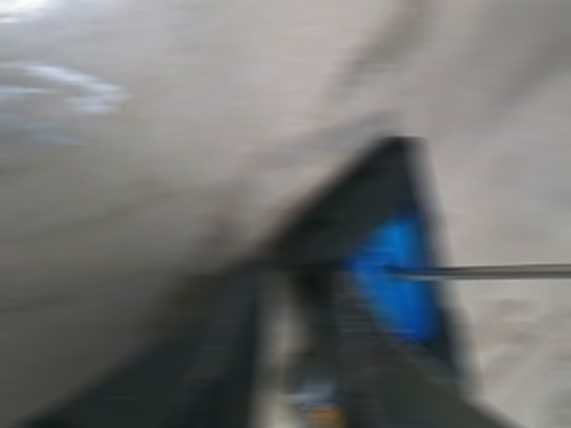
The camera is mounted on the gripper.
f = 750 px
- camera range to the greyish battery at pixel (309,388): 6.8 inches
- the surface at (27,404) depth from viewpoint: 5.1 inches
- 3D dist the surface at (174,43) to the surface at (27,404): 2.6 inches
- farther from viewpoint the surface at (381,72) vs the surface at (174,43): the surface at (381,72)
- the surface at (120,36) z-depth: 4.3 inches
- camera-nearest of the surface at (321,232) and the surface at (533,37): the surface at (321,232)
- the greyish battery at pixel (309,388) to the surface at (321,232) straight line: 1.6 inches
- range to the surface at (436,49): 6.3 inches
